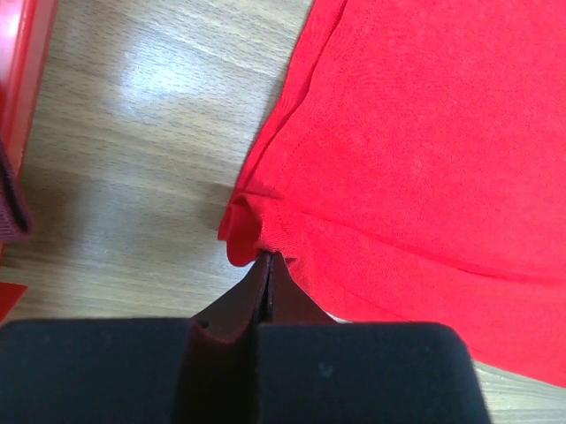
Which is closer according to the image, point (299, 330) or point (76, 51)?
point (299, 330)

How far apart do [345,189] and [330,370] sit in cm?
17.0

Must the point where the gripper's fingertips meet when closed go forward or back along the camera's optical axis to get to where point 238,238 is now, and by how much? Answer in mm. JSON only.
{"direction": "forward", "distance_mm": 27}

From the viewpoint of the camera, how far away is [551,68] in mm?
216

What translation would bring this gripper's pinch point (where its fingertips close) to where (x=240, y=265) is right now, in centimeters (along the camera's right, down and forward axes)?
(-1.6, 0.7, 3.0)

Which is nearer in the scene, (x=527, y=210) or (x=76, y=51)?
(x=76, y=51)

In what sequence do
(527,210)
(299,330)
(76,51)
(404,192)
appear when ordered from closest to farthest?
(299,330), (76,51), (404,192), (527,210)

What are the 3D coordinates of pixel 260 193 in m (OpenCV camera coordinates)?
(-0.013, -0.012, 0.181)

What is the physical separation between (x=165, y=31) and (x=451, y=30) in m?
0.151

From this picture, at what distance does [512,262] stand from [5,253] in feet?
1.015

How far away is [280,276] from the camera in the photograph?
0.112 metres

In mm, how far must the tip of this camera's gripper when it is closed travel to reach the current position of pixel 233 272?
45

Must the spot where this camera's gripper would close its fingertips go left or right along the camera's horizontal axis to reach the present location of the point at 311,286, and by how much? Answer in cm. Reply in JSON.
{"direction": "right", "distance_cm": 2.2}

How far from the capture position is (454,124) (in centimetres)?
20.8

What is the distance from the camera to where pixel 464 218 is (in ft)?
0.753

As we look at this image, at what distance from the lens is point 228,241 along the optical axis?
178 millimetres

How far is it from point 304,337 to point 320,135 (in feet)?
0.525

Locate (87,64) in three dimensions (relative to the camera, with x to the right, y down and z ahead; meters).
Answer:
(-0.082, -0.063, 0.142)

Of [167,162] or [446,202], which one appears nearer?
[167,162]

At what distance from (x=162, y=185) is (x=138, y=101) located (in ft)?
0.127

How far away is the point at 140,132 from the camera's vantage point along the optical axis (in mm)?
155

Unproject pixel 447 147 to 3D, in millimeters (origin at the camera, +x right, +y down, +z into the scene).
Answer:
(100, -42, 211)

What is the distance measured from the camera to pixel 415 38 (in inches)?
7.25

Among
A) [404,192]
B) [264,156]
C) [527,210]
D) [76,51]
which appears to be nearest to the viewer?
[76,51]

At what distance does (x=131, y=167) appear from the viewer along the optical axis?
0.517ft

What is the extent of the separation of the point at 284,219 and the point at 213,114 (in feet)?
0.204

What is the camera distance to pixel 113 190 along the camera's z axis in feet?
0.517
